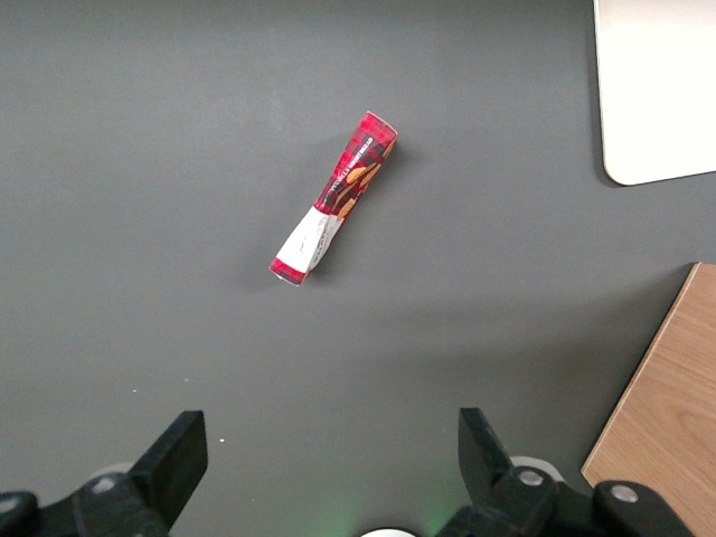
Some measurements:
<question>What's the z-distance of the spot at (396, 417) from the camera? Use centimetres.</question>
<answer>Approx. 64.4cm</answer>
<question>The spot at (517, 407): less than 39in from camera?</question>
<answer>Yes</answer>
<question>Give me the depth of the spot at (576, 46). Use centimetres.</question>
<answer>Approx. 54.3cm</answer>
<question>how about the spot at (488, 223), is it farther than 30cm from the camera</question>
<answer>Yes</answer>
